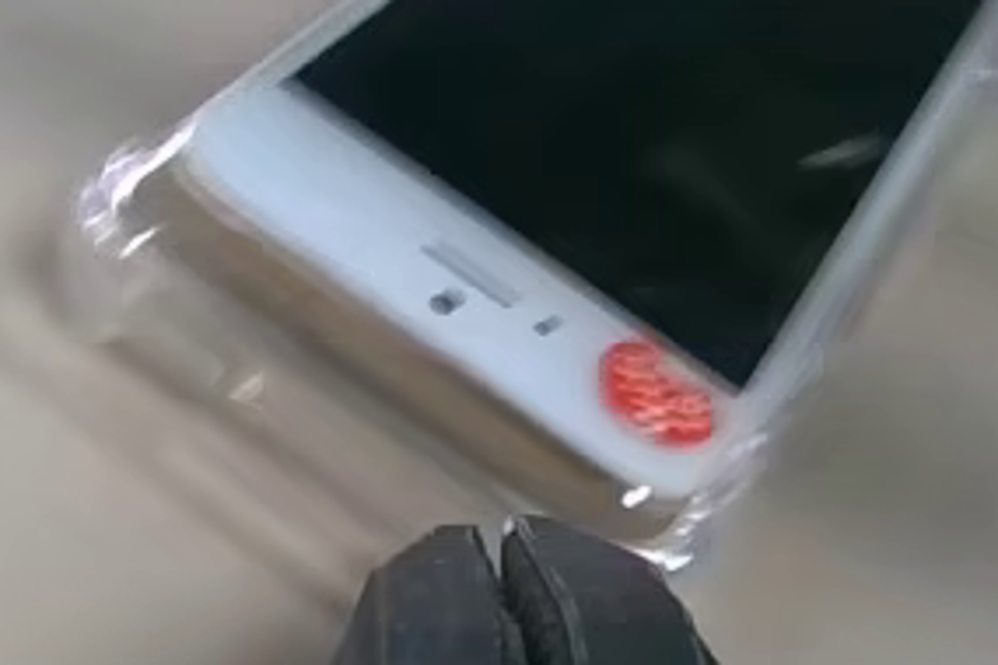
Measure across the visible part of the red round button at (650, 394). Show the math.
Real size ≈ 1.2 cm
Endpoints: (604, 356), (710, 443)
Size in pixels = sqrt((710 - 604)^2 + (443 - 356)^2) = 137 px
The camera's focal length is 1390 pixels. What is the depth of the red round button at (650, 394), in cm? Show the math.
Distance = focal length * real size / size in pixels = 1390 * 1.2 / 137 = 12.2 cm
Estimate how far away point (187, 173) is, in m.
0.126
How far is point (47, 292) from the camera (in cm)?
11.6
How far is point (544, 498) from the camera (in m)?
0.117
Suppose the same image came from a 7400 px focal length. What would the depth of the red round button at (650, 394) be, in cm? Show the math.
Distance = focal length * real size / size in pixels = 7400 * 1.2 / 137 = 64.8 cm
